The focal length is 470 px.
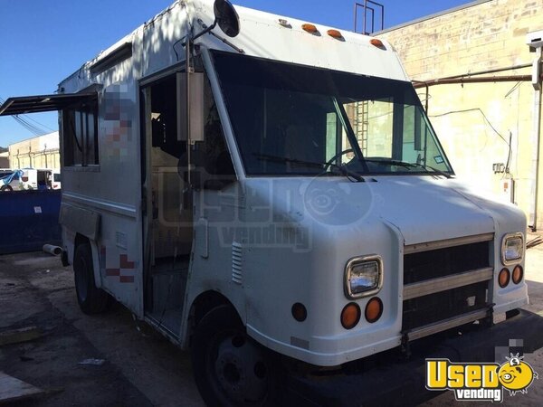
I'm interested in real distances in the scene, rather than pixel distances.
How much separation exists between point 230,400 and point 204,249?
1016 mm

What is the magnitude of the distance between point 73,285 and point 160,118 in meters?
3.85

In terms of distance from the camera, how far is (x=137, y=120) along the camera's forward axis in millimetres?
4219

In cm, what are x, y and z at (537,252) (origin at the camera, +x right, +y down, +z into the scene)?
(525, 98, 929)

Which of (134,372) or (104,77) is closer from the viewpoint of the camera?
(134,372)

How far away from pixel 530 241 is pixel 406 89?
7.72 m

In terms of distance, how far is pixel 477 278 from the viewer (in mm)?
3117

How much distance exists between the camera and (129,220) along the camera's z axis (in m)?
4.38

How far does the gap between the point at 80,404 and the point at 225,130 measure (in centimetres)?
245

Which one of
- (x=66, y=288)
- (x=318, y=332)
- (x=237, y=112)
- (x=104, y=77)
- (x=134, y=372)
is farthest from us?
(x=66, y=288)

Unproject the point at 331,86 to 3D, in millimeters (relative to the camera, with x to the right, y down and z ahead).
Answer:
(467, -909, 3641)

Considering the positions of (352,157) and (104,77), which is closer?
(352,157)

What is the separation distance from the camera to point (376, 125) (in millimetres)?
3881

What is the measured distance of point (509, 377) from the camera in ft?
10.8

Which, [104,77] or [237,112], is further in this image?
[104,77]

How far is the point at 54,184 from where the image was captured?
24984mm

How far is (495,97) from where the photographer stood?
450 inches

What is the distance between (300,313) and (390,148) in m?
1.79

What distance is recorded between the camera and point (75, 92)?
597 centimetres

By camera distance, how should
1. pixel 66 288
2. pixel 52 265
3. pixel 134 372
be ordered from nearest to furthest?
pixel 134 372 < pixel 66 288 < pixel 52 265

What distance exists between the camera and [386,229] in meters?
2.64

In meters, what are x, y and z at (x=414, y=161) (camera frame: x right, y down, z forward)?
(1.17, -0.34, 3.84)

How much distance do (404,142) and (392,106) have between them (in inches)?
13.4
